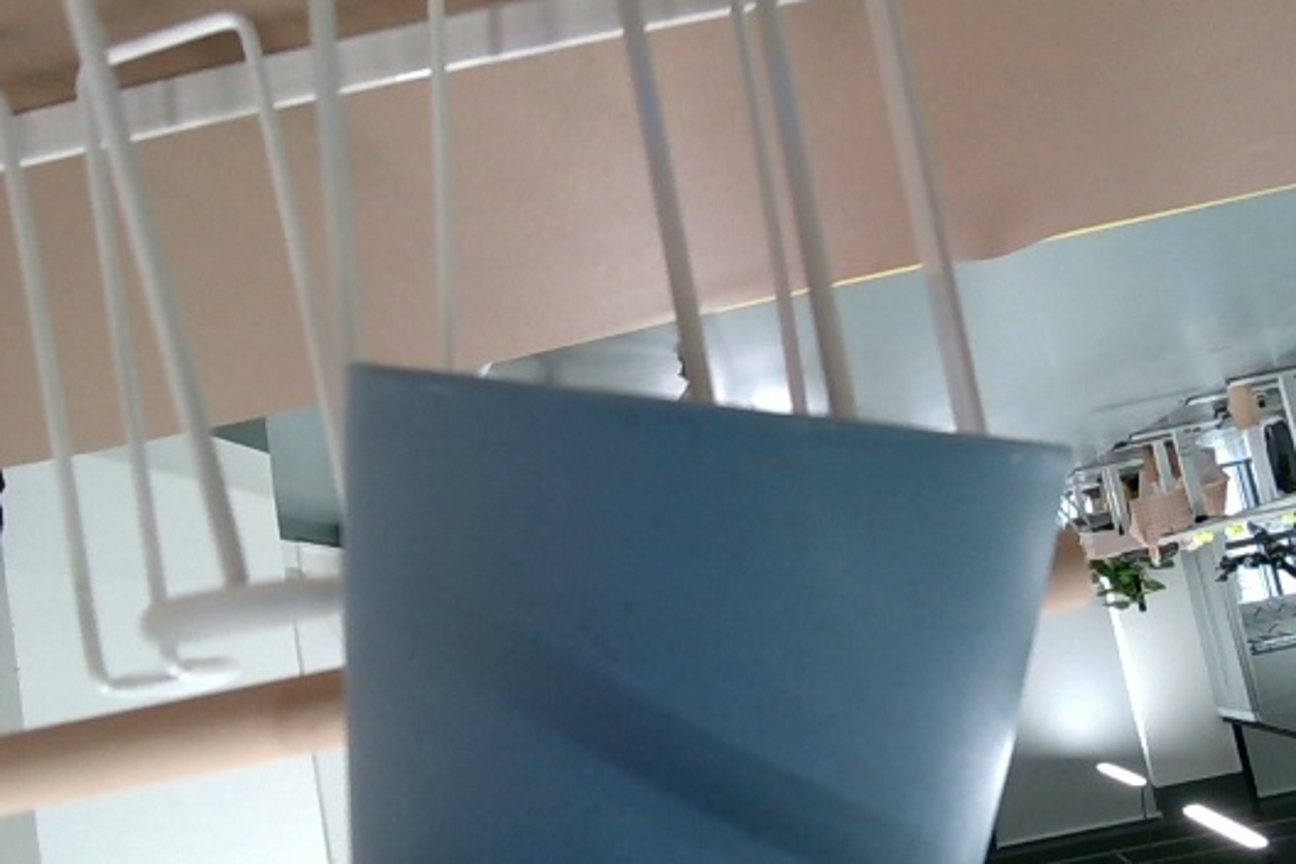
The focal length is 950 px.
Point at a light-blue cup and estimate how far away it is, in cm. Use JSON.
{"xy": [690, 656], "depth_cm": 7.7}
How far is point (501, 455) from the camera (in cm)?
7.5
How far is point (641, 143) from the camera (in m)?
0.31
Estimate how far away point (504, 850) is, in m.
0.08
